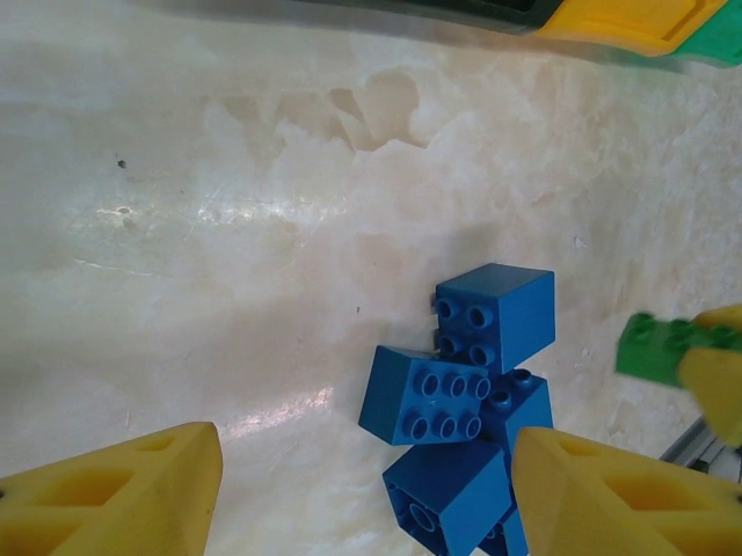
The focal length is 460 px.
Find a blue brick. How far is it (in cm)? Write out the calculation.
Position in the image: (423, 399)
Edge pixels: (415, 444), (435, 358)
Span in pixels = √((435 - 415)² + (444 - 358)²) = 88 px
Actual span ≈ 3.1 cm
Depth = focal length · actual span / span in pixels = 460 · 3.1 / 88 = 16.2 cm
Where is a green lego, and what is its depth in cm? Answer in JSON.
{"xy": [653, 346], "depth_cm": 21.3}
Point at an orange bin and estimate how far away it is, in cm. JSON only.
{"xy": [650, 28], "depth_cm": 20.3}
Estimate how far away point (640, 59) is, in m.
0.280
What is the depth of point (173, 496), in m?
0.073
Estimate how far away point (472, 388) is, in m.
0.179
